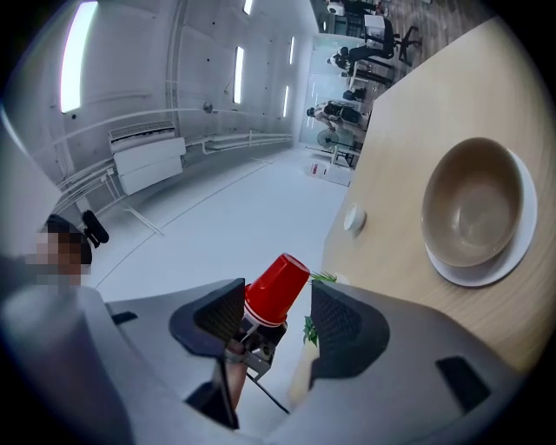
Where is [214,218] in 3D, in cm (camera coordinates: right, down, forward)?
(-63.1, 0.7, 123.3)

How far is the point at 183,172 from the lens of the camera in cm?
206.4

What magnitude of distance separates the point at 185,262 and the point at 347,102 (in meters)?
6.187

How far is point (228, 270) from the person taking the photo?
81.8cm

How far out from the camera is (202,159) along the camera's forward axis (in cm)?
248.7

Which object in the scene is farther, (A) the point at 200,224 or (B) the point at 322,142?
(B) the point at 322,142

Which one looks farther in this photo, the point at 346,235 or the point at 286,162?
the point at 286,162

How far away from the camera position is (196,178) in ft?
6.714

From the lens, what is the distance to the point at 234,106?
9.192 feet

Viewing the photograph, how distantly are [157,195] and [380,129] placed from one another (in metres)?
2.421

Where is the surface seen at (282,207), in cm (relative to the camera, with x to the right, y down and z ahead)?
(6.0, -12.3, 151.1)

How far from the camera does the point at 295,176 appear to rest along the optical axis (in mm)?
2452

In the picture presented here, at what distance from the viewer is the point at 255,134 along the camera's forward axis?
3.066 metres

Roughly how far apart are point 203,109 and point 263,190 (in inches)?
70.02

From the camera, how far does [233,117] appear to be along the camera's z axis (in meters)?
2.995

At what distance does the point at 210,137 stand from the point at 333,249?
2.515 meters

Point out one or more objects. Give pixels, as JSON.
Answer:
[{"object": "cup", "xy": [275, 289]}]
